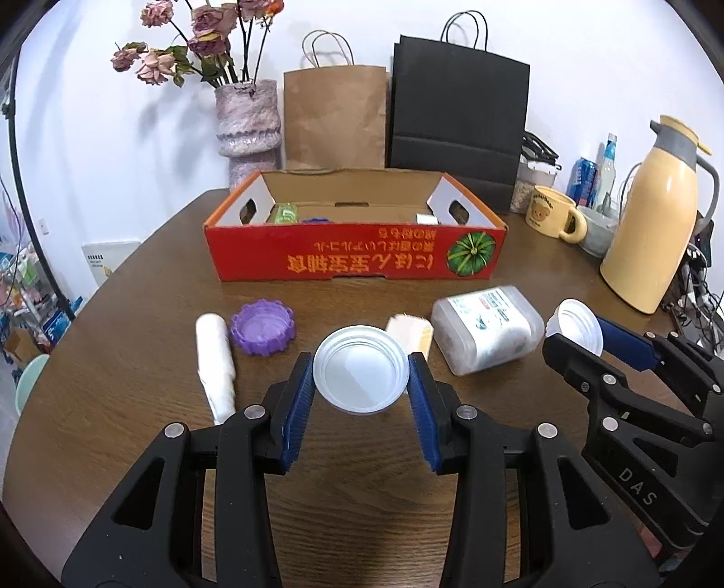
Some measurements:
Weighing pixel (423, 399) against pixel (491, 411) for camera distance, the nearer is pixel (423, 399).
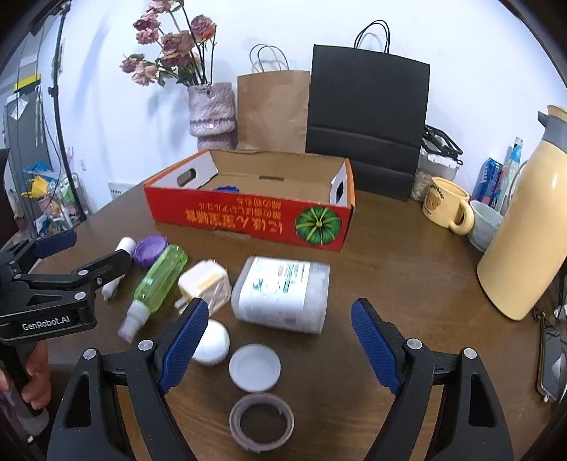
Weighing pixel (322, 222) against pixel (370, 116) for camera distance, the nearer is pixel (322, 222).
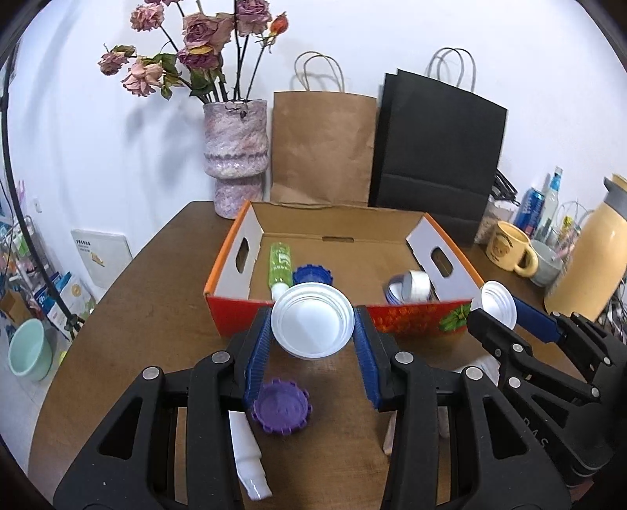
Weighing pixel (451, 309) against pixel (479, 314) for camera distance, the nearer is pixel (479, 314).
